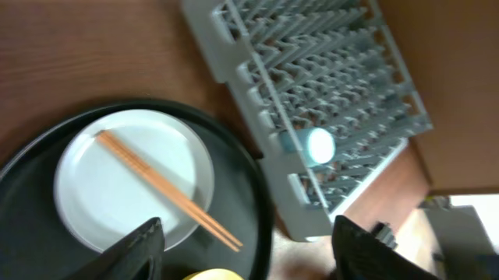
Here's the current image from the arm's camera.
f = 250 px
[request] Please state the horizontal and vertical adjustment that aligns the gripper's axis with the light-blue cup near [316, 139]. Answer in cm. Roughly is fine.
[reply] right 10, down 10
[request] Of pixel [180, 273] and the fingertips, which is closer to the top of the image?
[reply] the fingertips
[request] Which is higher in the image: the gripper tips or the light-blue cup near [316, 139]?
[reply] the light-blue cup near [316, 139]
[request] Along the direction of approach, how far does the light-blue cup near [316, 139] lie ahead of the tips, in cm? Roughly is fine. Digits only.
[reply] 29
